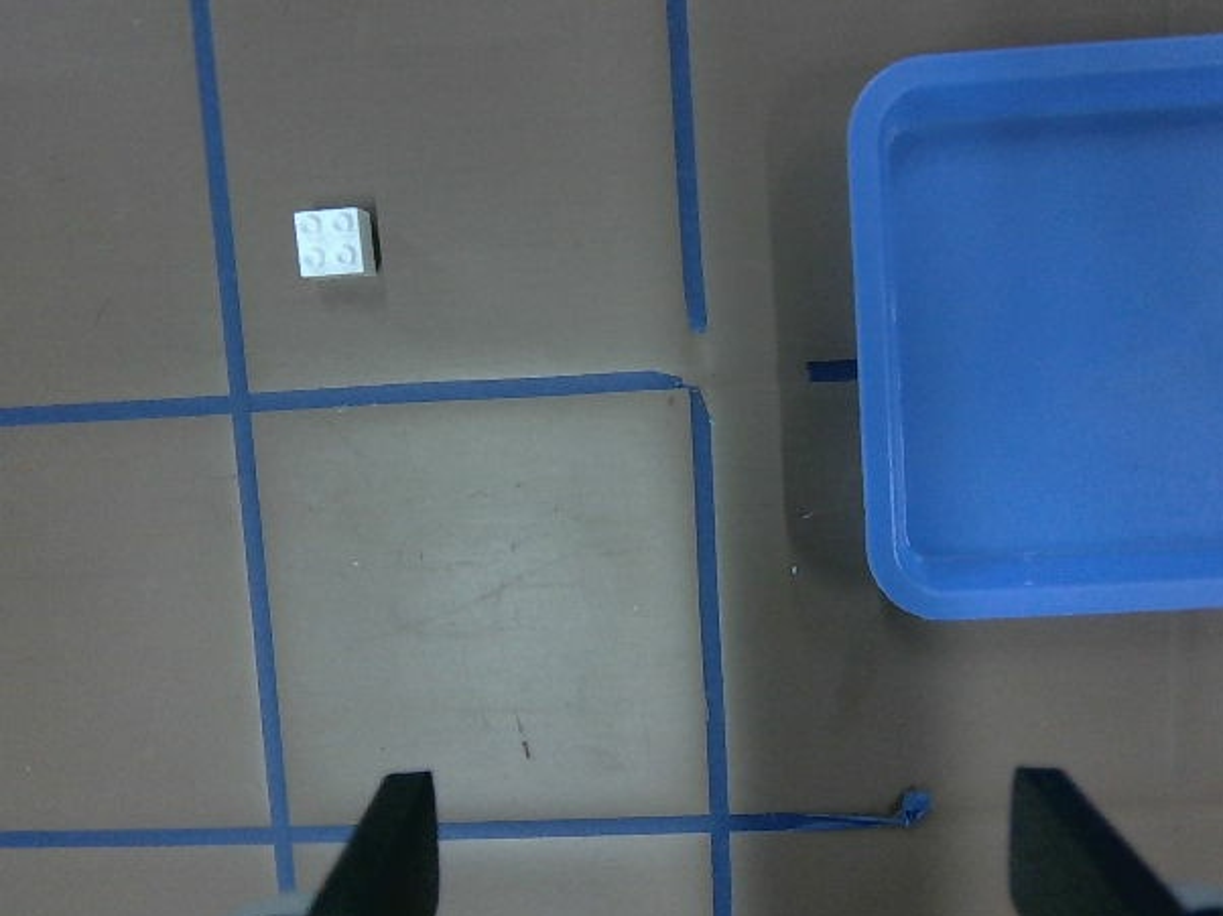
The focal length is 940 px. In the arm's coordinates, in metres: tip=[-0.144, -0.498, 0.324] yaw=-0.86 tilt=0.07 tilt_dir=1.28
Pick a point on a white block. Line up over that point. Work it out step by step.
White block: at (336, 244)
Spot straight below the gripper: (707, 515)
Error right in the picture ≈ -0.181 m
Error up in the picture ≈ 0.141 m
Picture right, in the arm's axes = (cos(yaw), sin(yaw)) = (cos(-0.86), sin(-0.86)) = (0.652, -0.758)
Picture up, in the arm's axes = (-sin(yaw), cos(yaw)) = (0.758, 0.652)
Move = error right · picture right + error up · picture up = -0.181 · (0.652, -0.758) + 0.141 · (0.758, 0.652) = (-0.011, 0.229) m
Target = tip + move = (-0.144, -0.498) + (-0.011, 0.229) = (-0.155, -0.269) m
Distance to move = √((-0.011)² + 0.229²) = 0.229 m
Lined up already (within 0.02 m)? 0.229 ≥ 0.02, so no
